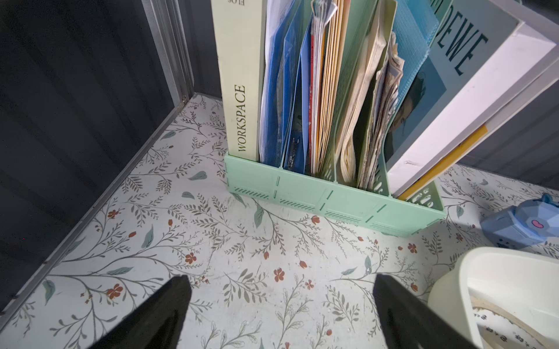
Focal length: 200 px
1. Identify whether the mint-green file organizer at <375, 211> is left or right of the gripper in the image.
Right!
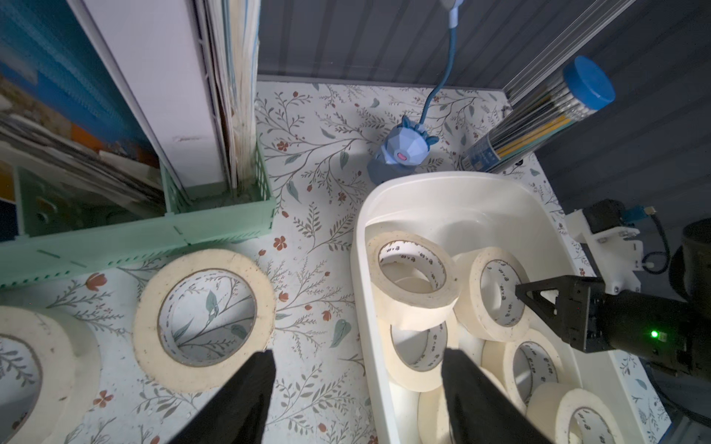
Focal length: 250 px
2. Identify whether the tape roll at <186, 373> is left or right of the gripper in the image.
Left!
